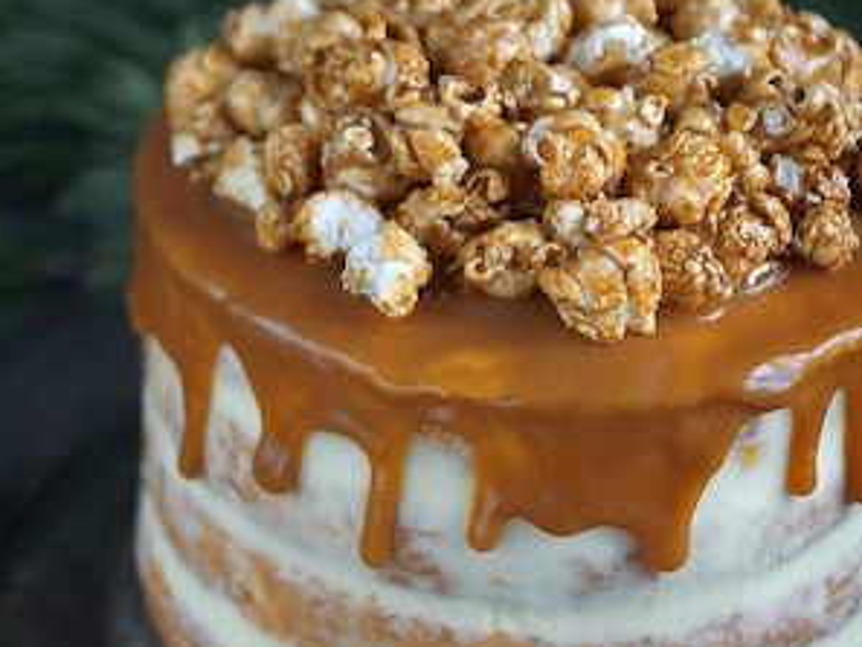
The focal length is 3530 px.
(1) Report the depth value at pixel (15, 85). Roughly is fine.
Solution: 100 cm.
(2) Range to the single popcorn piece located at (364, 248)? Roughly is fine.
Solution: 73 cm.
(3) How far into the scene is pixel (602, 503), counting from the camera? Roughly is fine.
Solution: 73 cm.
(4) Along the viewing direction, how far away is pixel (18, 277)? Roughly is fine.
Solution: 101 cm.
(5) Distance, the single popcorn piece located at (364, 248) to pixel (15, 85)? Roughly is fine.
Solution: 29 cm.
